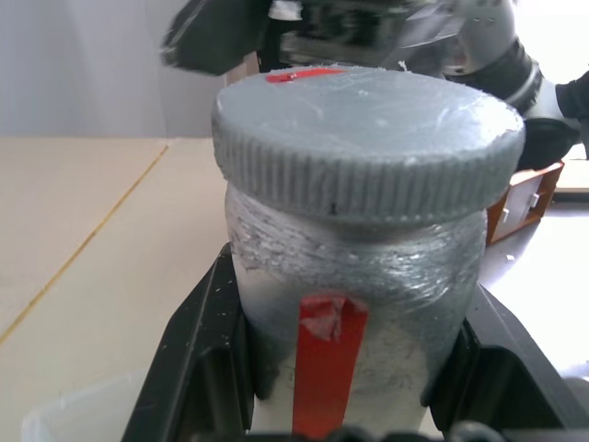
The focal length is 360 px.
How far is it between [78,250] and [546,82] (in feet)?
1.499

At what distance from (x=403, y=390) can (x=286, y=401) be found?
0.021m

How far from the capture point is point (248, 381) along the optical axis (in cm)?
6.7

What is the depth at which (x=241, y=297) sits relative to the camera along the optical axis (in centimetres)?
6.5

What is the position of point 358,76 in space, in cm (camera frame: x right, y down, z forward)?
(1.2, -2.8, 7.0)

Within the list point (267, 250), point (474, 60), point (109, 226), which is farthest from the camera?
point (109, 226)

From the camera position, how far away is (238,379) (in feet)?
0.209

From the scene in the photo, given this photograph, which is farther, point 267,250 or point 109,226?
point 109,226

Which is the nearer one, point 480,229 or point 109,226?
point 480,229

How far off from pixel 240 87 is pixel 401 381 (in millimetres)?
58

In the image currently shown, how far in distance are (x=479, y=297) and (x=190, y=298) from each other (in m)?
0.056

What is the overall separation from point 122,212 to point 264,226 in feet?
1.400

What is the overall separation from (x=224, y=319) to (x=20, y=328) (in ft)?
1.011

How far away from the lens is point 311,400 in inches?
2.52

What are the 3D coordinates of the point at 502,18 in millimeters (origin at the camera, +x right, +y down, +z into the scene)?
(133, -132, 230)

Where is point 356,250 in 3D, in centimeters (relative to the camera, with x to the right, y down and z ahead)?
(0.9, 0.4, 5.2)

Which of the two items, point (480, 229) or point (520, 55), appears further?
point (520, 55)

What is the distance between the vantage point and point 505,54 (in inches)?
9.87

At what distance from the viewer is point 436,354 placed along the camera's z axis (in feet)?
0.205

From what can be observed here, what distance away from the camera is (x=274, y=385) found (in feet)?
0.218

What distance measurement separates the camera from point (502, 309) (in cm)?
6.8

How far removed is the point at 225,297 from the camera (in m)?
0.067

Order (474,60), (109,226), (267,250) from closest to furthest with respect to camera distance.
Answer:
(267,250) → (474,60) → (109,226)
